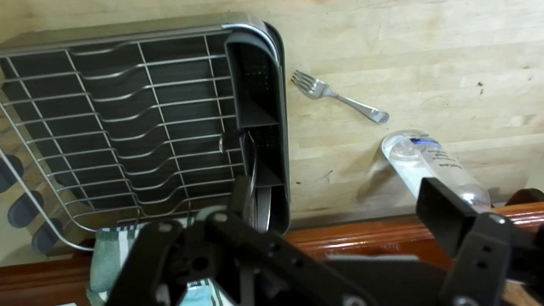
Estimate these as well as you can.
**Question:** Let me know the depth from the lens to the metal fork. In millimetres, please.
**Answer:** 500 mm

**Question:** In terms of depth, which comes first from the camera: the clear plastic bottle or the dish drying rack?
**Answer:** the dish drying rack

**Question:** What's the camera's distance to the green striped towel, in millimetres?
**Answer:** 476 mm

